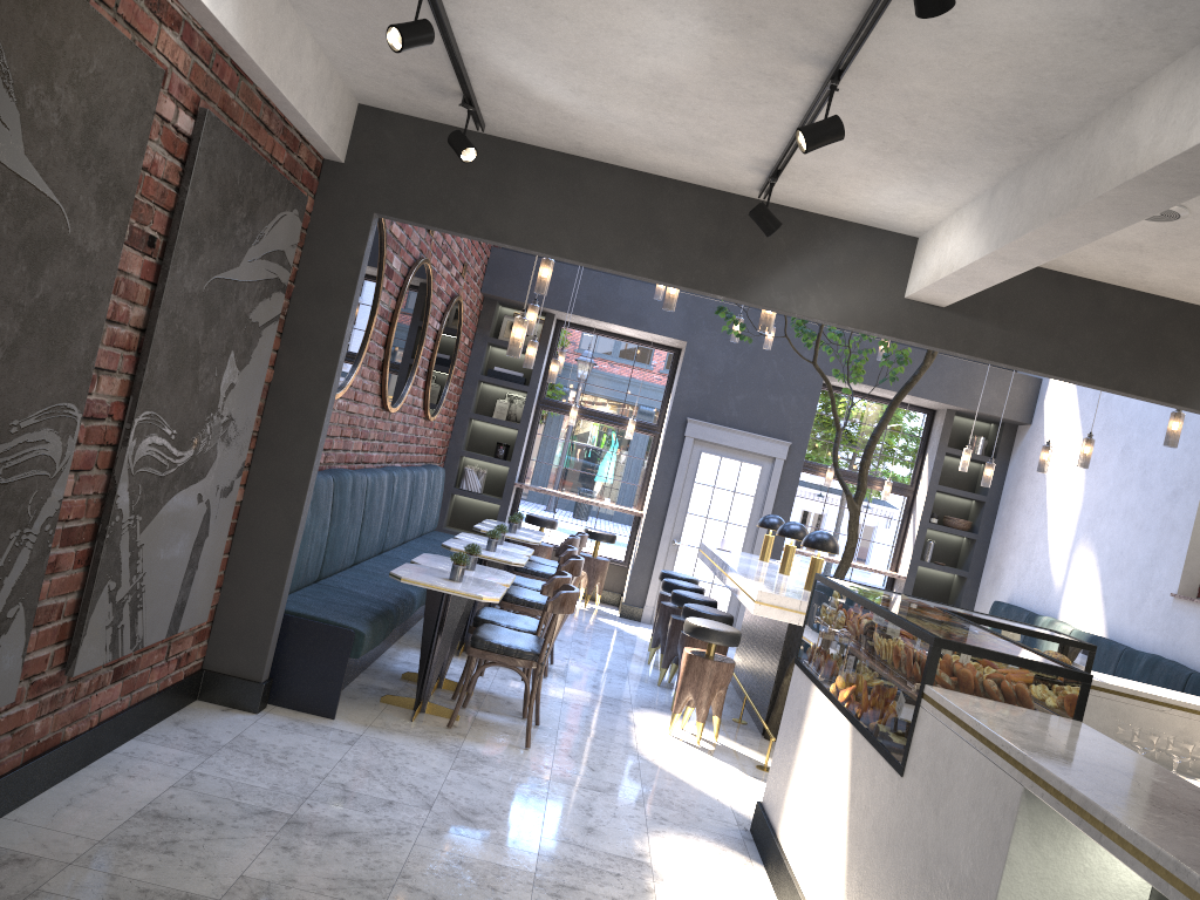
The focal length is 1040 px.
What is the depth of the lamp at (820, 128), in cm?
336.6
